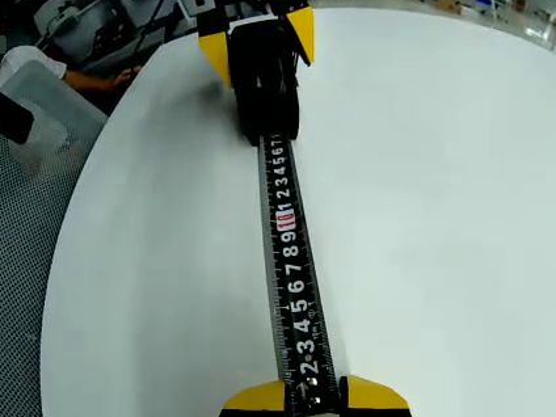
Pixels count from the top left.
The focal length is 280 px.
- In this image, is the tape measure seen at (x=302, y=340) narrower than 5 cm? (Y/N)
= Y
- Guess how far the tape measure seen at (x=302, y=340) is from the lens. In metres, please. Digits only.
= 0.119
